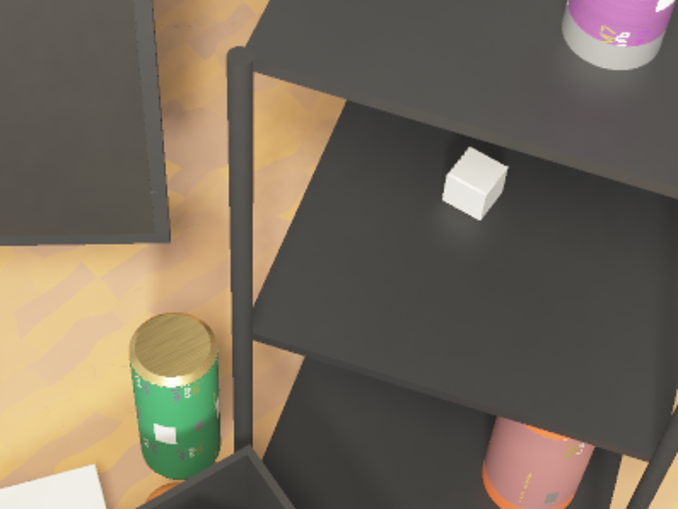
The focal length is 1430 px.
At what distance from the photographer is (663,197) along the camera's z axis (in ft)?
2.811

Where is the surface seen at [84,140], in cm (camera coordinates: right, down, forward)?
(-14.3, -6.4, 82.9)

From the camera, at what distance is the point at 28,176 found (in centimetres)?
85.3

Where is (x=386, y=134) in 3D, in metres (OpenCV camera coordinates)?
(0.029, -0.073, 0.873)

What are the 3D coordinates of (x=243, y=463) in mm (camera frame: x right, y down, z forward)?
(-57, 125, 869)

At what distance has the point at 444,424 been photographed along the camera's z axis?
1008mm

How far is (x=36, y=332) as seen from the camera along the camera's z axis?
41.11 inches

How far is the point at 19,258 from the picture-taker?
1.079 meters

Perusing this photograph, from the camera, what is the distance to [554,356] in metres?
0.788

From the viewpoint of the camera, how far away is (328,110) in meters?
1.177

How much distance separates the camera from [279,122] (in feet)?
3.828

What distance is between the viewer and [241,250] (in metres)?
0.717
